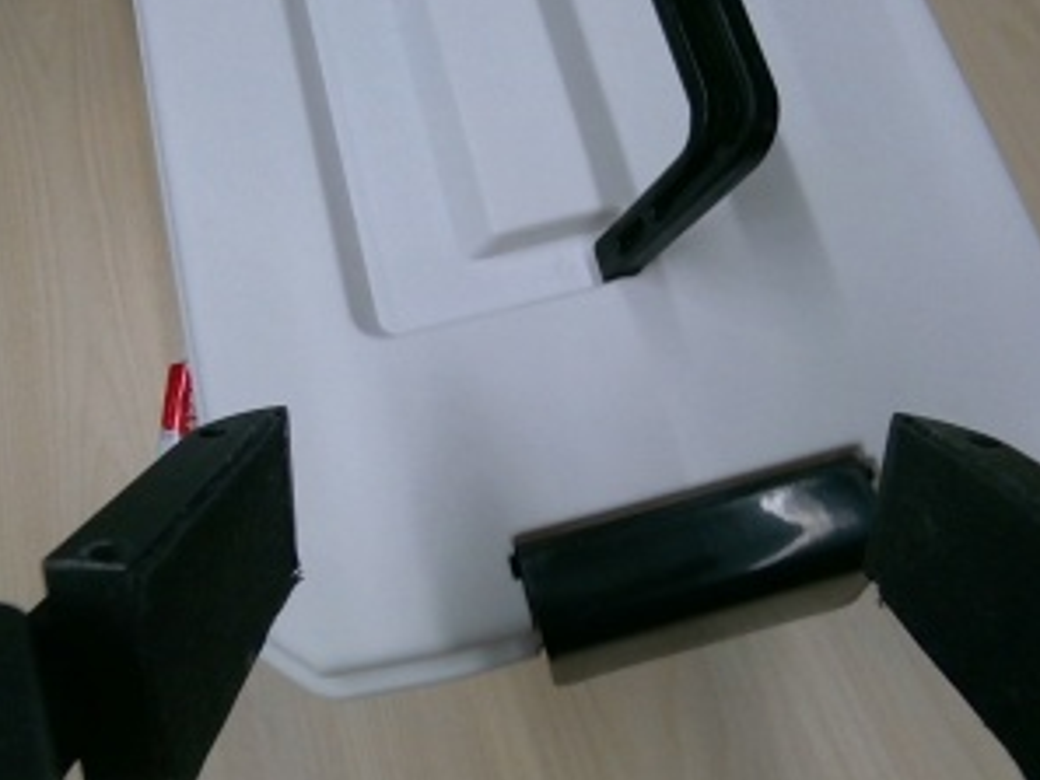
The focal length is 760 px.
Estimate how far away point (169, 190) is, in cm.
16.3
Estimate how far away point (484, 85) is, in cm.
16.8
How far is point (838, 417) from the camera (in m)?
0.146
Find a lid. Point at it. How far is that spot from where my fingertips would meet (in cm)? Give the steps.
Where the fingertips would meet: pixel (567, 436), depth ≈ 11.2 cm
Lid: pixel (467, 393), depth ≈ 14.8 cm
Forward = object depth - fingertip depth = 14.8 - 11.2 = 3.6 cm
Right of the fingertips ≈ -1.7 cm
Down from the fingertips ≈ -0.6 cm
Straight-line distance = √(forward² + right² + down²) = √(3.6² + (-1.7)² + (-0.6)²) = 4.0 cm
